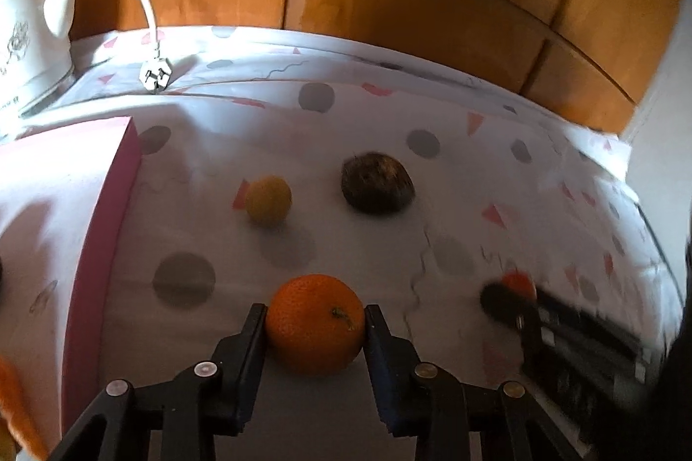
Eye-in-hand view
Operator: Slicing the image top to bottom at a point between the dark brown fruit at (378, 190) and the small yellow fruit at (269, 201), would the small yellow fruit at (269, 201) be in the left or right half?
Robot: left
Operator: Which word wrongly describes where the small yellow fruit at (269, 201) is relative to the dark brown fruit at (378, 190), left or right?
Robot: right
